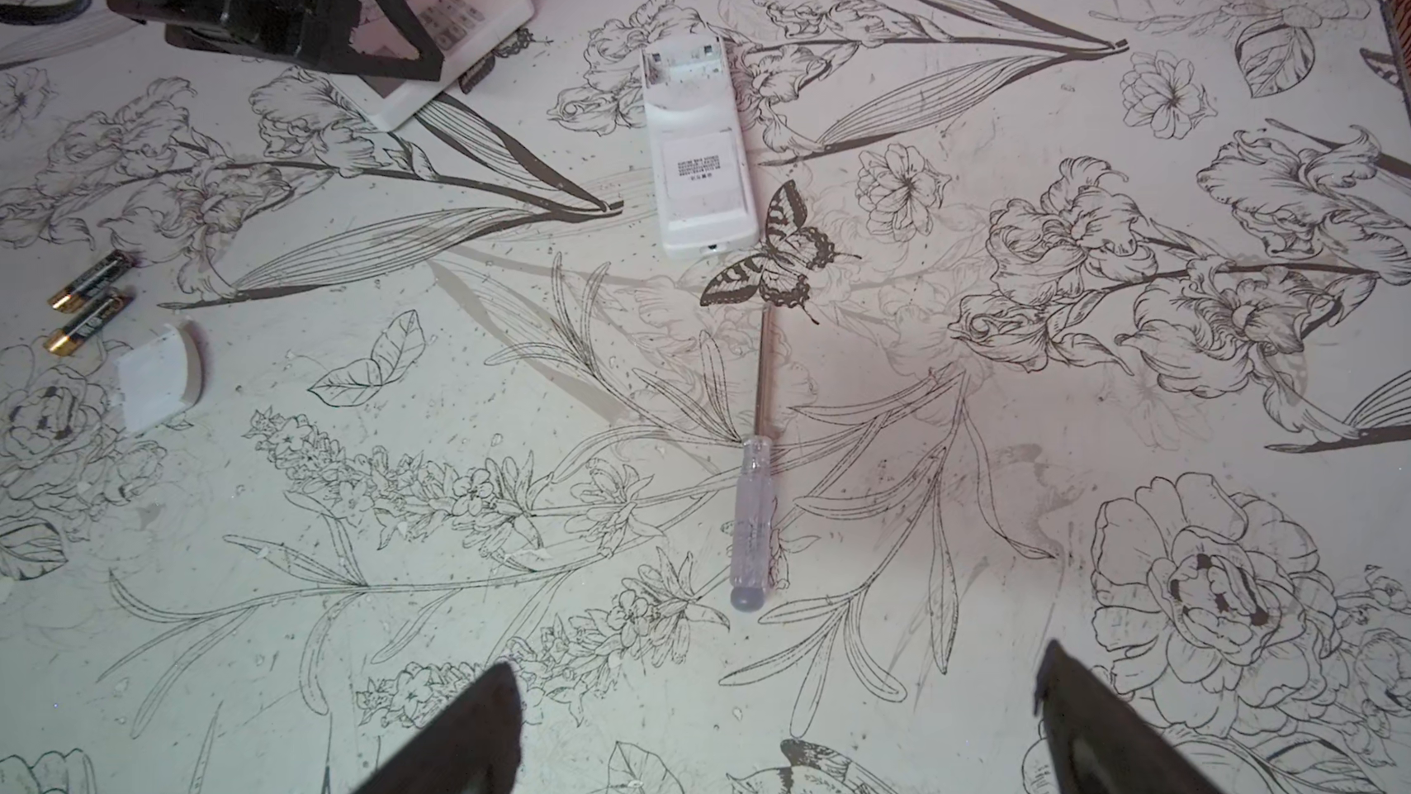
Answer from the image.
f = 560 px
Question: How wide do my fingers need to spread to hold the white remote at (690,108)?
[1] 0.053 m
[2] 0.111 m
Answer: [1]

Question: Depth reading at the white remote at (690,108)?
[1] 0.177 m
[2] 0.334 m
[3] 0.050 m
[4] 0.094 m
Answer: [2]

